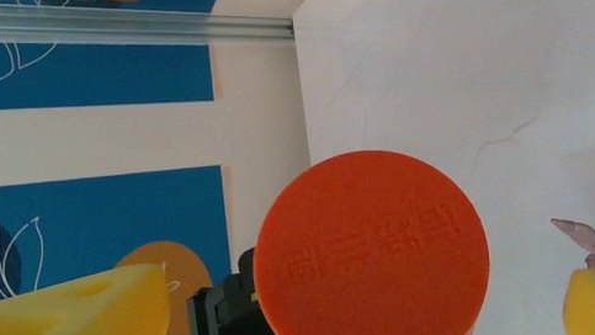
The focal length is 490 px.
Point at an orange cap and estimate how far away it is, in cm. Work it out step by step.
Location: (371, 265)
Edge pixels: (254, 273), (488, 273)
Apparent span = 488 - 254 = 234 px
Real span: about 4.5 cm
Depth = focal length * real span / apparent span = 490 * 4.5 / 234 = 9.4 cm
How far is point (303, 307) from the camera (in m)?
0.091
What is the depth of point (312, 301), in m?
0.092
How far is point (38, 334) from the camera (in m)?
0.071
